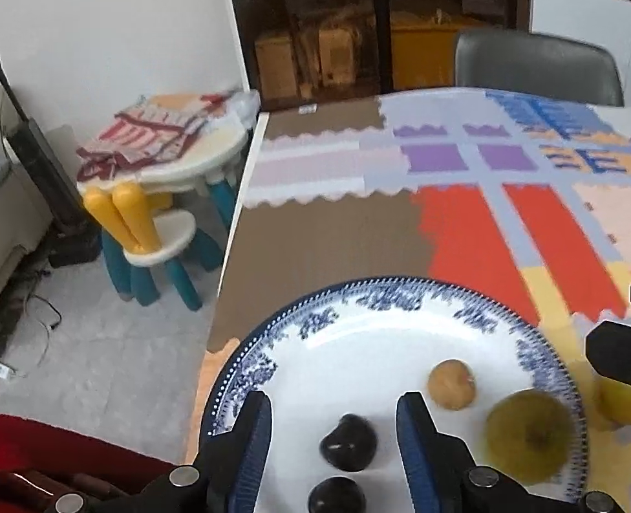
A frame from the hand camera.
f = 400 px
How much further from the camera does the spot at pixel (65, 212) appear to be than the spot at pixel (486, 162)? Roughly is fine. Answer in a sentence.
The spot at pixel (65, 212) sits 1.15 meters further back.
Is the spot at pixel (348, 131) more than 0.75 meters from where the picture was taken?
No
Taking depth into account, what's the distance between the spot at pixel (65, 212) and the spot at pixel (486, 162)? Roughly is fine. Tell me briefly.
Approximately 1.76 meters.
